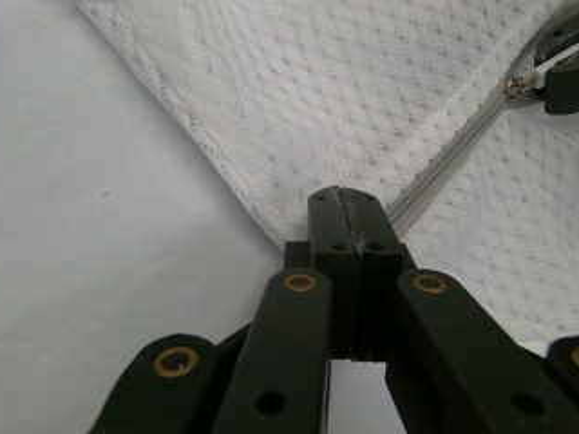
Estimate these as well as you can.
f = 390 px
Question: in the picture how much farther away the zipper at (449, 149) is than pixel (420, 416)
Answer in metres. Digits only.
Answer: 0.072

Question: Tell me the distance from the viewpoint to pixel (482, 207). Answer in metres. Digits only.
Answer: 0.135

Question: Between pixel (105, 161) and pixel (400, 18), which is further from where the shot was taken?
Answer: pixel (400, 18)

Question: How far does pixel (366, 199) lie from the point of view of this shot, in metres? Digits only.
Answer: 0.094

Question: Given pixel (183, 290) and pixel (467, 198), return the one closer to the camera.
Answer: pixel (183, 290)

